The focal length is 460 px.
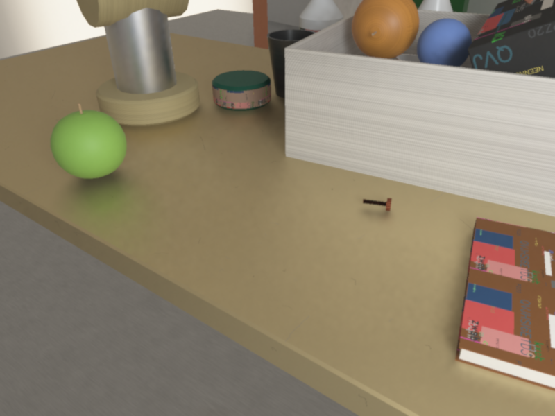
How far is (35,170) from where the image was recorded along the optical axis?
19.69 inches

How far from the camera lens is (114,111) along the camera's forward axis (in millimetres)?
594

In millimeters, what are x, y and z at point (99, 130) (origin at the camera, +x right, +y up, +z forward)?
(-175, 76, 447)

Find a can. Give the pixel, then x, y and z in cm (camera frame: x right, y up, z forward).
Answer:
(241, 90), at (-4.9, 16.0, 62.2)

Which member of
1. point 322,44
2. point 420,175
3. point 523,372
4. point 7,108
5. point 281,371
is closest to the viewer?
point 523,372

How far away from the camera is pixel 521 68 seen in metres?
0.387

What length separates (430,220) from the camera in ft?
1.338

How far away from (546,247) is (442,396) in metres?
0.166

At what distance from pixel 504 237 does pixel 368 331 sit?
5.88 inches

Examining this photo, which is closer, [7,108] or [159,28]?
[159,28]

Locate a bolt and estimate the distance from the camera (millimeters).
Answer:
(379, 203), 420 millimeters

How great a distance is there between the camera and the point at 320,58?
0.442 meters

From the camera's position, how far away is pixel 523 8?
0.451 meters

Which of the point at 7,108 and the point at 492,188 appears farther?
the point at 7,108

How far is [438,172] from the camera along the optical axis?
442 mm

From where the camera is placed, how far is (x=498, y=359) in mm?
267

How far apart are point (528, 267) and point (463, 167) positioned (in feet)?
0.412

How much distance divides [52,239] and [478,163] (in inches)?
70.52

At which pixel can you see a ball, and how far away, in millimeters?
[444, 43], 472 millimeters

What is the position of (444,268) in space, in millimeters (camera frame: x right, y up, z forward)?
(129, -47, 353)
